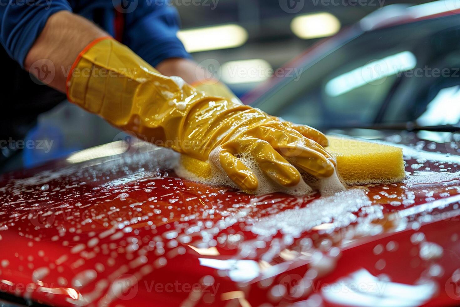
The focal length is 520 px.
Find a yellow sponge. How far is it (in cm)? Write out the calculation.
Pixel: (348, 161)
Edges: (182, 163), (403, 161)
Size in the image = √((403 - 182)² + (163 - 161)²) = 221 px
Physical size ≈ 20.3 cm
Depth = focal length · physical size / size in the image = 520 · 20.3 / 221 = 47.8 cm
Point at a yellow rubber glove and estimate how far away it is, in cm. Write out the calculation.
Pixel: (192, 117)
Edges: (71, 69), (330, 174)
Size in the image = √((330 - 71)² + (174 - 69)²) = 279 px
Physical size ≈ 31.2 cm
Depth = focal length · physical size / size in the image = 520 · 31.2 / 279 = 58.2 cm
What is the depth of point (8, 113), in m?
0.837
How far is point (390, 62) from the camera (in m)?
0.838
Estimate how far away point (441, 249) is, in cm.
36.2
